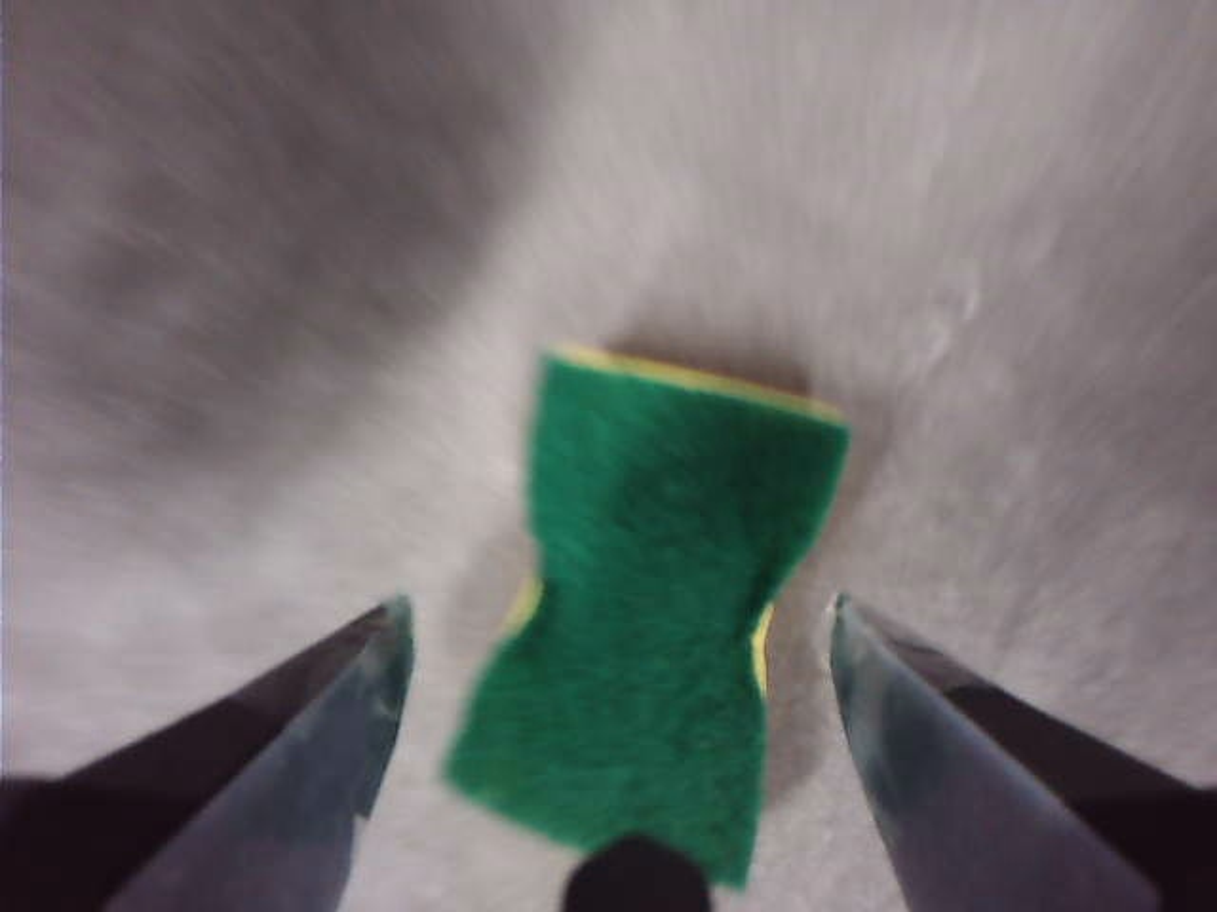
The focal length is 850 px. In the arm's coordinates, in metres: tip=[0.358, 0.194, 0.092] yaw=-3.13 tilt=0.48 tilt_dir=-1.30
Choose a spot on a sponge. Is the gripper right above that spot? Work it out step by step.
Sponge: at (656, 637)
Spot straight below the gripper: (649, 598)
Offset right in the picture ≈ 0.001 m
Offset up in the picture ≈ -0.008 m
Picture right, in the arm's axes = (cos(yaw), sin(yaw)) = (cos(-3.13), sin(-3.13)) = (-1.000, -0.012)
Picture up, in the arm's axes = (-sin(yaw), cos(yaw)) = (0.012, -1.000)
Move = offset right × picture right + offset up × picture up = 0.001 × (-1.000, -0.012) + (-0.008) × (0.012, -1.000) = (-0.001, 0.008) m
New position = tip + move = (0.358, 0.194) + (-0.001, 0.008) = (0.357, 0.202) m
Length of the move = √((-0.001)² + 0.008²) = 0.008 m
Lined up (within 0.02 m)? 0.008 < 0.02, so yes
